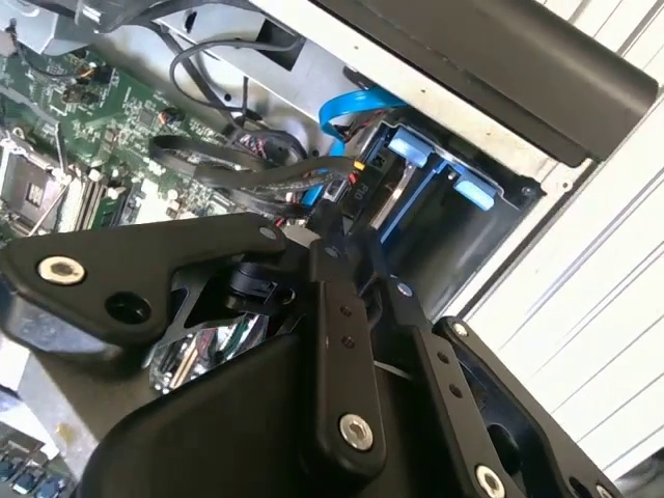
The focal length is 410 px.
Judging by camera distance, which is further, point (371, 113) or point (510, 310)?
point (510, 310)

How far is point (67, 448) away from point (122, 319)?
21 mm

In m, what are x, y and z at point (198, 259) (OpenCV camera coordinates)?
(-0.029, 0.003, 0.091)

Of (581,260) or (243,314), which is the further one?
(581,260)

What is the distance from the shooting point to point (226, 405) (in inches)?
2.65

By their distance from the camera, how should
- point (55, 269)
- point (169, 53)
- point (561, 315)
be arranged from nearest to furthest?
1. point (55, 269)
2. point (169, 53)
3. point (561, 315)

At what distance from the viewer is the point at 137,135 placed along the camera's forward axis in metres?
0.333

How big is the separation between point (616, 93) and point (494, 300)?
0.771ft

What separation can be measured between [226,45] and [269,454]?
0.212m

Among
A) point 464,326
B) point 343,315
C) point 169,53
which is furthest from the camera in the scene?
point 169,53

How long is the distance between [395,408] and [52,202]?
1.297 feet

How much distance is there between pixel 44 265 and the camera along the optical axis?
6.8 centimetres

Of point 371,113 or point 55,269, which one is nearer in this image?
point 55,269

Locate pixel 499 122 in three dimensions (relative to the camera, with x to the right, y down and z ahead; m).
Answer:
(0.060, -0.044, 0.144)

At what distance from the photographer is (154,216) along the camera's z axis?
0.356 meters

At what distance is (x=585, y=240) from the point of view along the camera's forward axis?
1.021ft

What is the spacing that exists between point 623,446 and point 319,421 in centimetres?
43.5

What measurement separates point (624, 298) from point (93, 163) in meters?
0.448

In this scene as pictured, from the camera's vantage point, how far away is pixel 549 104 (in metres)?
0.138

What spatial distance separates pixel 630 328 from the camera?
0.326 metres

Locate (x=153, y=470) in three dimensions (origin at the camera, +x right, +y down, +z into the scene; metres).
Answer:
(-0.023, 0.029, 0.053)

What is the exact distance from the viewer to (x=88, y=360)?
2.63 inches

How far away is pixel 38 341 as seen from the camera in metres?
0.066
